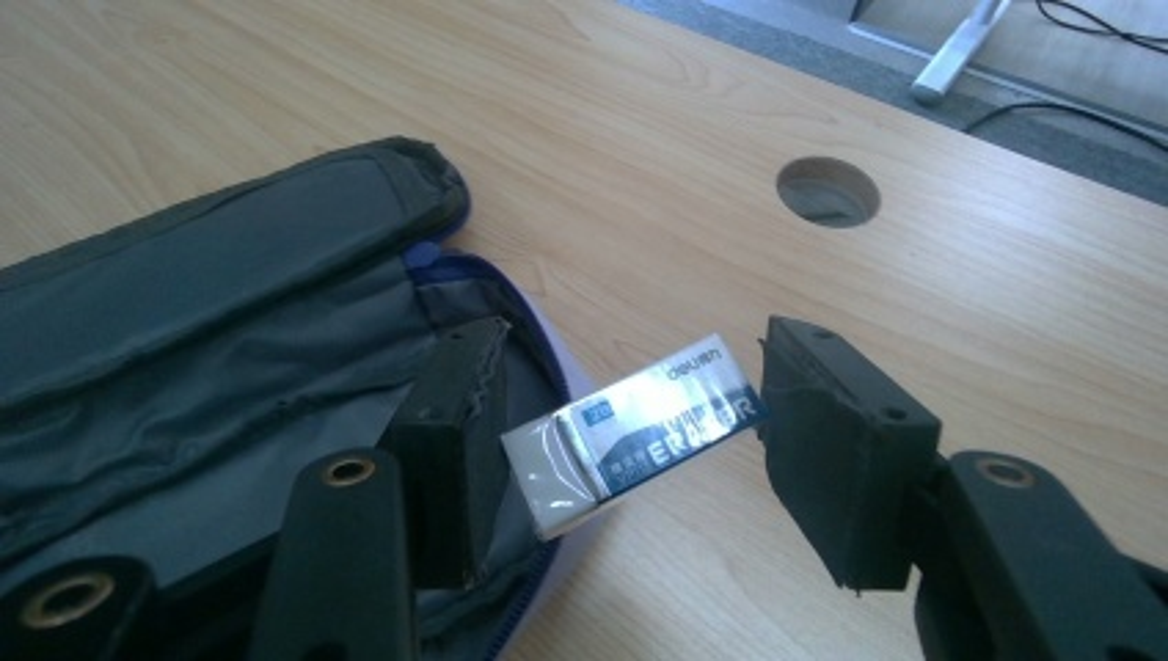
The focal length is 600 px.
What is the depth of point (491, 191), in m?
0.29
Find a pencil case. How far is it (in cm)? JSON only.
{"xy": [207, 318], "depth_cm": 20.7}
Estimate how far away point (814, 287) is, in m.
0.26
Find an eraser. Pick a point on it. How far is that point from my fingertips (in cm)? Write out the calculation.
Where the fingertips would meet: pixel (630, 364), depth ≈ 11.2 cm
Eraser: pixel (634, 436), depth ≈ 9.0 cm
Ahead = object depth − fingertip depth = 9.0 − 11.2 = -2.2 cm
Right of the fingertips ≈ -0.1 cm
Down from the fingertips ≈ 1.0 cm
Distance = √(ahead² + right² + down²) = √((-2.2)² + (-0.1)² + 1.0²) = 2.4 cm
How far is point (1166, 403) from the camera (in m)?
0.23
